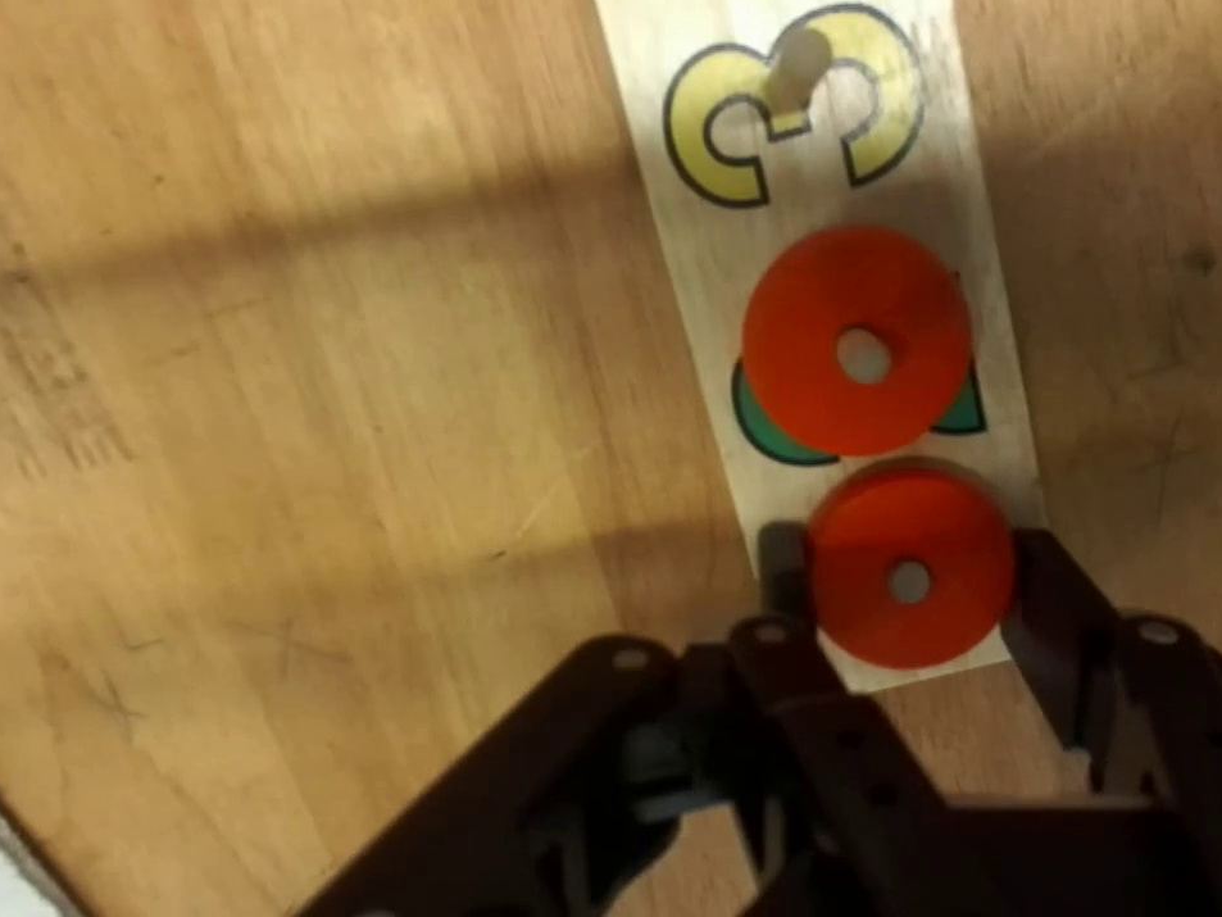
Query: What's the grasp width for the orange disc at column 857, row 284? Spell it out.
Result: Four centimetres
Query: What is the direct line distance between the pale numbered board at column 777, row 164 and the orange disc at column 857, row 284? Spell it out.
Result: Three centimetres
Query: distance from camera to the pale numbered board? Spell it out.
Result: Sixteen centimetres
